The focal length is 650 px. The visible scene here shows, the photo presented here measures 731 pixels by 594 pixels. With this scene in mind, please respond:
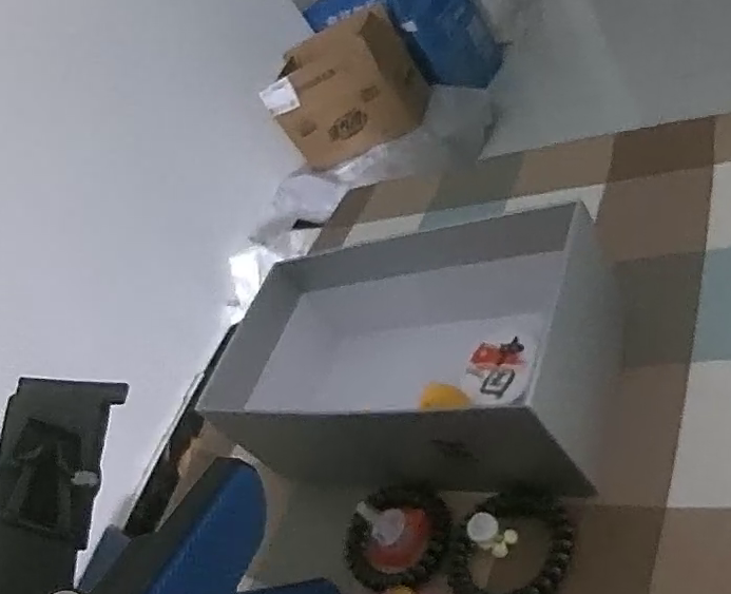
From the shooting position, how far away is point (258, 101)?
132.1 cm

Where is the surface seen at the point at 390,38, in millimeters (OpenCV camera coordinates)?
(32, -507, 1221)

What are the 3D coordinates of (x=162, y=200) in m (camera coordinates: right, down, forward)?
(-0.385, -0.171, 1.171)

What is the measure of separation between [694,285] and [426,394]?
4.91 inches

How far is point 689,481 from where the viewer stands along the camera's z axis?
0.653 ft

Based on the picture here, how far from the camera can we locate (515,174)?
394 millimetres

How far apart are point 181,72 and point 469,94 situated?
0.598 m

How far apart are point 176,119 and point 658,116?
898mm

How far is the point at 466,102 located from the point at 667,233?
3.510ft

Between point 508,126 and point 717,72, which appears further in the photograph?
point 508,126

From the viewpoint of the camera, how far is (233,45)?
4.169 ft

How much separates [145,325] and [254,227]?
0.313m

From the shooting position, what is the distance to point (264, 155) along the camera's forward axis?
1.333m

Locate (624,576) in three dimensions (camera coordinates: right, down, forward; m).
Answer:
(0.082, 0.096, 0.192)

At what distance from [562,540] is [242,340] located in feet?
0.622

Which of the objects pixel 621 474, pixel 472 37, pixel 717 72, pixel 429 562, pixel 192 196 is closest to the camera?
pixel 621 474

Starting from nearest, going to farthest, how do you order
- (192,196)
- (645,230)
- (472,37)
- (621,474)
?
1. (621,474)
2. (645,230)
3. (192,196)
4. (472,37)

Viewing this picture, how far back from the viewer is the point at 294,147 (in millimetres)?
1390

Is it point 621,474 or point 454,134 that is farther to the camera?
point 454,134

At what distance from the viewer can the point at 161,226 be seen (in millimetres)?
1170

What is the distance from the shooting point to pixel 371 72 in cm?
116.7

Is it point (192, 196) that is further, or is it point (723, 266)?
point (192, 196)

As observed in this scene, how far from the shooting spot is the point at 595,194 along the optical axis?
0.335 meters
